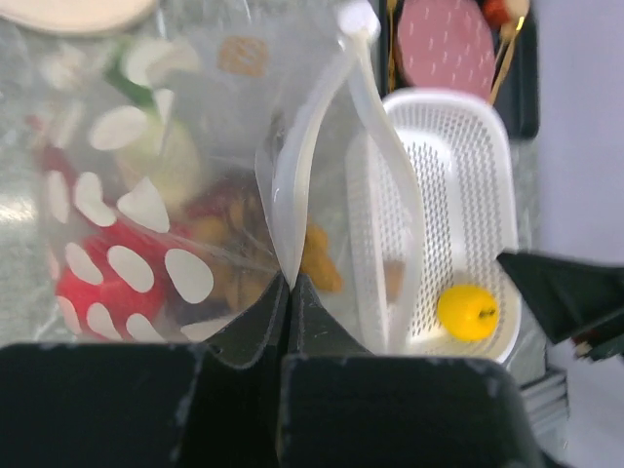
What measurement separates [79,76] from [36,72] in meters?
0.033

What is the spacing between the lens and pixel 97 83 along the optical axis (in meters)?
0.358

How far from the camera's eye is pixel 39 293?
33.9 centimetres

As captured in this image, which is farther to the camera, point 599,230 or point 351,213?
point 599,230

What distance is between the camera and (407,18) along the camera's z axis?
52.7cm

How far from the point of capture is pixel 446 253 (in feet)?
1.872

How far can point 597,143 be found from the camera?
2.127ft

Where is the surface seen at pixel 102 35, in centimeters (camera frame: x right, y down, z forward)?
(-20.0, -19.3, 36.3)

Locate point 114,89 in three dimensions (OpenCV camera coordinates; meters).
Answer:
(-0.186, -0.140, 0.359)

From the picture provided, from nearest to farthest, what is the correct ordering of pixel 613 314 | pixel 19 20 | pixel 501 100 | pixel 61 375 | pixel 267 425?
pixel 61 375 < pixel 267 425 < pixel 613 314 < pixel 19 20 < pixel 501 100

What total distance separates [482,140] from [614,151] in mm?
287

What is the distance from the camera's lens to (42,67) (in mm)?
341

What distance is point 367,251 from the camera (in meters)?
0.426

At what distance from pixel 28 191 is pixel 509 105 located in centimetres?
69.9

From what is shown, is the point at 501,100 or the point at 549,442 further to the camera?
the point at 549,442

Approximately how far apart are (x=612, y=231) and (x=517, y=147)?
0.695 ft

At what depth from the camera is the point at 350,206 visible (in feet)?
1.479
